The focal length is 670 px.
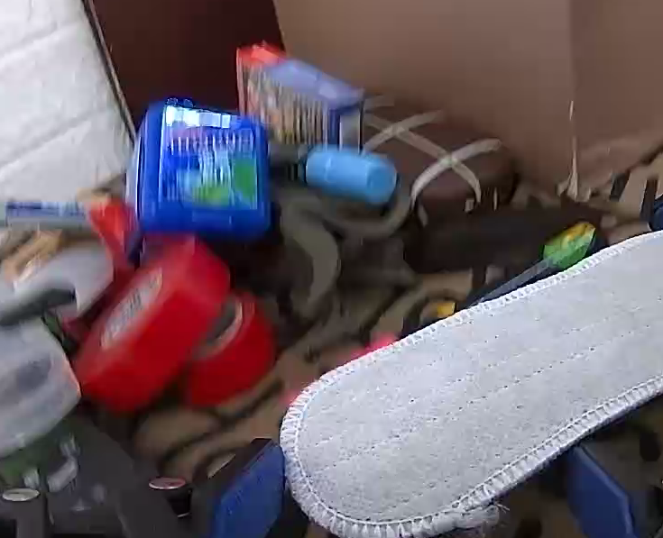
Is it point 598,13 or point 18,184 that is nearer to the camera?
point 598,13

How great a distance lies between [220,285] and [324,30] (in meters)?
0.22

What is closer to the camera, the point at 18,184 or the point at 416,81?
the point at 416,81

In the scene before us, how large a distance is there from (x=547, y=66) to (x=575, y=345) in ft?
0.46

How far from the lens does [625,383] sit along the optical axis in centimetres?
15.8

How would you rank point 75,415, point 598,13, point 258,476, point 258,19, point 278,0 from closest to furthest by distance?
point 258,476 < point 75,415 < point 598,13 < point 278,0 < point 258,19

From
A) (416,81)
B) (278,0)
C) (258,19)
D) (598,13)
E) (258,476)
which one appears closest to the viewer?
(258,476)

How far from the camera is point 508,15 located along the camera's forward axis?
10.53 inches

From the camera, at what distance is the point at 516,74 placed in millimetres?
281

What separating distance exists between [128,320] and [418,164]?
13.6cm

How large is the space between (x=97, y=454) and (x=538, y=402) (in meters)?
0.13

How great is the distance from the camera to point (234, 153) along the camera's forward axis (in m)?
0.27

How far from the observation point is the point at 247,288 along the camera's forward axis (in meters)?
0.26

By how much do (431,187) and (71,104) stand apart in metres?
0.30

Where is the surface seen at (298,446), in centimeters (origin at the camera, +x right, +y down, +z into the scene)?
(-0.8, 4.2, 16.1)

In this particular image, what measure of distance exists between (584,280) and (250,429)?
0.370ft

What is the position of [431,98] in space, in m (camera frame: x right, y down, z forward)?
(0.048, -0.086, 0.339)

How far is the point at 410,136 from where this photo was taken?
30.2cm

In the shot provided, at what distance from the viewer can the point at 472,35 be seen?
29.3 cm

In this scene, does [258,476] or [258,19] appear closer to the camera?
[258,476]

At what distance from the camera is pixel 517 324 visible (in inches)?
7.12

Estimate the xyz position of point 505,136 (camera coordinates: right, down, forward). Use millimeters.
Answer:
(78, -61, 305)

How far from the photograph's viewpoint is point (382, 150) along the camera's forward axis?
0.981 feet
